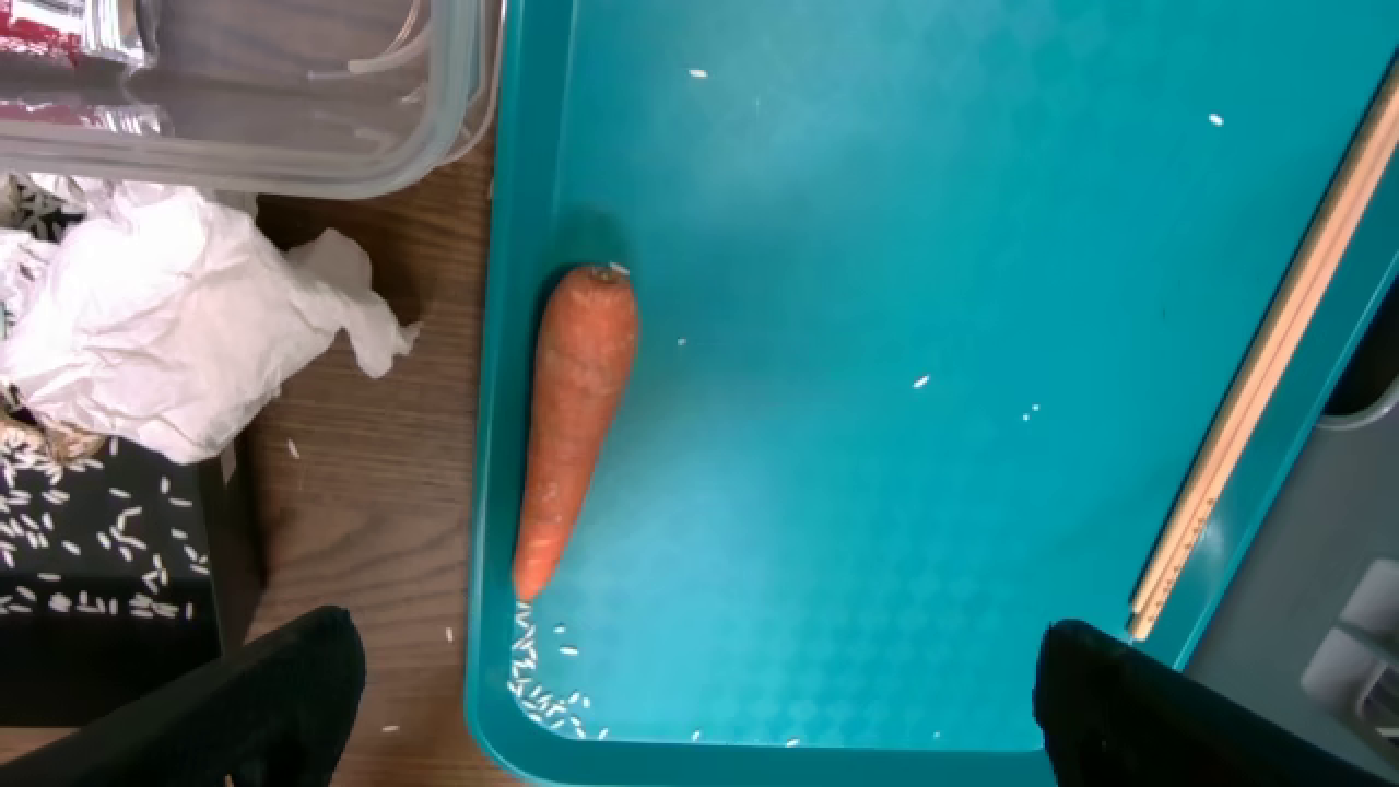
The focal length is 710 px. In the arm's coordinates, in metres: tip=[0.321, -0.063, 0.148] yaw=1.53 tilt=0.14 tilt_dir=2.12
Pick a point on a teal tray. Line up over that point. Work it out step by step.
Teal tray: at (949, 206)
Where the gripper would land: (645, 327)
Gap right in the picture: about 0.100 m
Gap up in the picture: about 0.039 m
Picture right, in the arm's axes = (cos(yaw), sin(yaw)) = (cos(1.53), sin(1.53)) = (0.041, 0.999)
Picture up, in the arm's axes = (-sin(yaw), cos(yaw)) = (-0.999, 0.041)
Move = gap right * picture right + gap up * picture up = 0.100 * (0.041, 0.999) + 0.039 * (-0.999, 0.041) = (-0.035, 0.101) m
Goal = tip + move = (0.321, -0.063) + (-0.035, 0.101) = (0.286, 0.038) m
Distance to move = sqrt((-0.035)^2 + 0.101^2) = 0.107 m
Lined up already (within 0.02 m)? 0.107 >= 0.02, so no
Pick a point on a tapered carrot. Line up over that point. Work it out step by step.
Tapered carrot: at (591, 329)
Where the gripper would land: (645, 327)
Gap right in the picture: about -0.016 m
Gap up in the picture: about 0.007 m
Picture right, in the arm's axes = (cos(yaw), sin(yaw)) = (cos(1.53), sin(1.53)) = (0.041, 0.999)
Picture up, in the arm's axes = (-sin(yaw), cos(yaw)) = (-0.999, 0.041)
Move = gap right * picture right + gap up * picture up = -0.016 * (0.041, 0.999) + 0.007 * (-0.999, 0.041) = (-0.008, -0.016) m
Goal = tip + move = (0.321, -0.063) + (-0.008, -0.016) = (0.313, -0.079) m
Distance to move = sqrt((-0.008)^2 + (-0.016)^2) = 0.018 m
Lined up already (within 0.02 m)? 0.018 < 0.02, so yes
